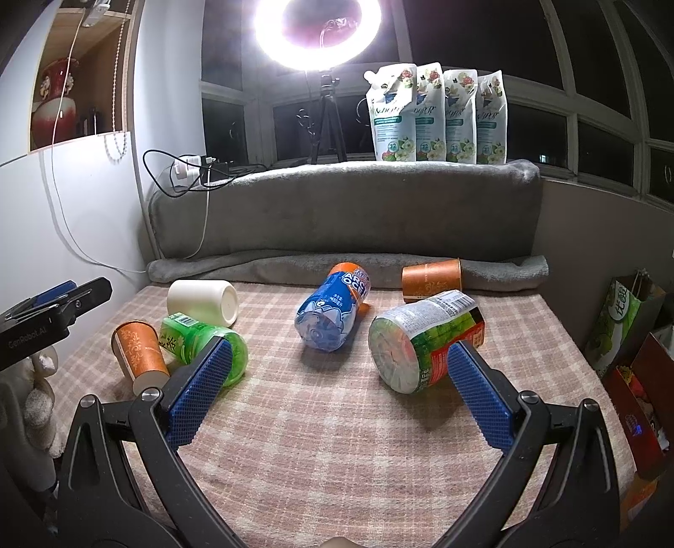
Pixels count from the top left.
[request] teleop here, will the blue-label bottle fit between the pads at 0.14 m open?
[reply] Yep.
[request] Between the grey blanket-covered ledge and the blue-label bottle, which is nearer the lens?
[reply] blue-label bottle
